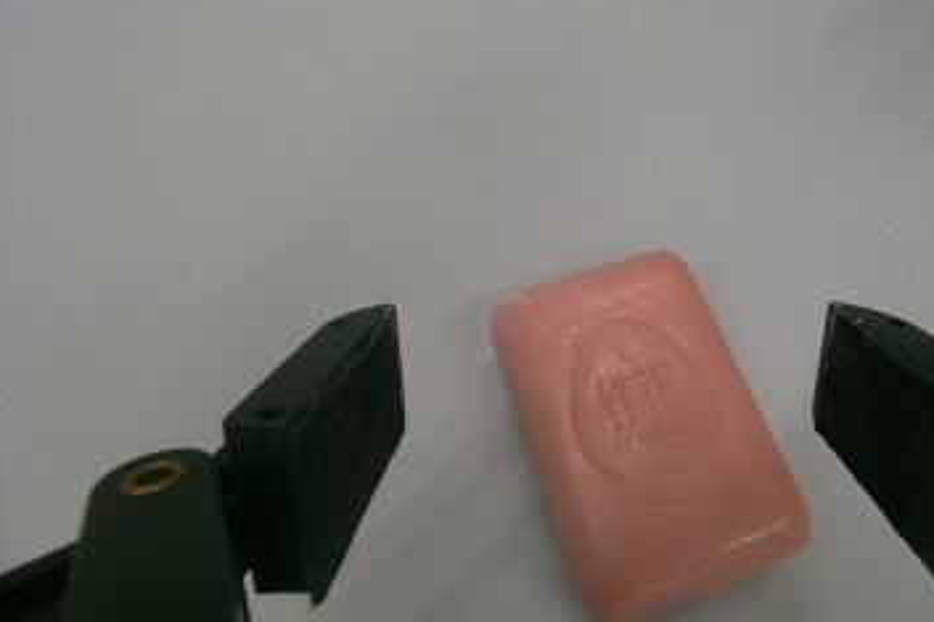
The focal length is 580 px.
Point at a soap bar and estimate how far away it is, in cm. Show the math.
Pixel: (668, 483)
Edge pixels: (582, 274), (708, 588)
Apparent size = sqrt((708 - 582)^2 + (588 - 274)^2) = 338 px
True size ≈ 7.5 cm
Distance = focal length * true size / apparent size = 580 * 7.5 / 338 = 12.9 cm
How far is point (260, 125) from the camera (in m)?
0.20
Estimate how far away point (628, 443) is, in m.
0.13
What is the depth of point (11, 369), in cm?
16.1
